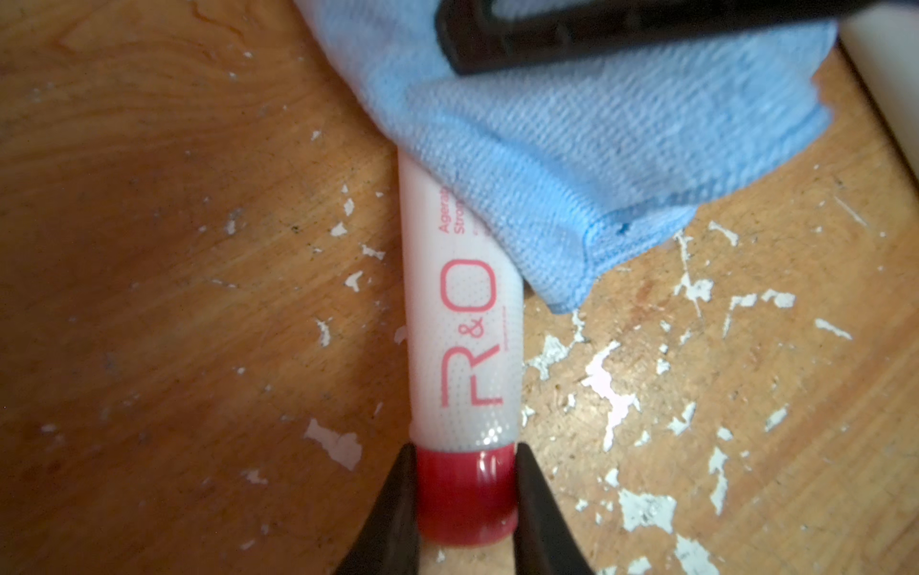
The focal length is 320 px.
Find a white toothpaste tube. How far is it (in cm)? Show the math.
Location: (464, 284)
Edge pixels: (408, 349), (522, 344)
Span in the image = sqrt((522 - 408)^2 + (349 - 344)^2) = 114 px
Real span: about 3.1 cm
Distance = focal length * real span / span in the image = 320 * 3.1 / 114 = 8.7 cm
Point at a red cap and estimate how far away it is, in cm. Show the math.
Location: (467, 484)
Edge pixels: (417, 498), (517, 494)
Span in the image = sqrt((517 - 417)^2 + (498 - 494)^2) = 100 px
Real span: about 2.3 cm
Distance = focal length * real span / span in the image = 320 * 2.3 / 100 = 7.4 cm
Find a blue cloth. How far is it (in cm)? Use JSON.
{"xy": [585, 152], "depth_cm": 7.9}
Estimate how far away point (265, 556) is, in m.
0.095
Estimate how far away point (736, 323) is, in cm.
12.8
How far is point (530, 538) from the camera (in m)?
0.064
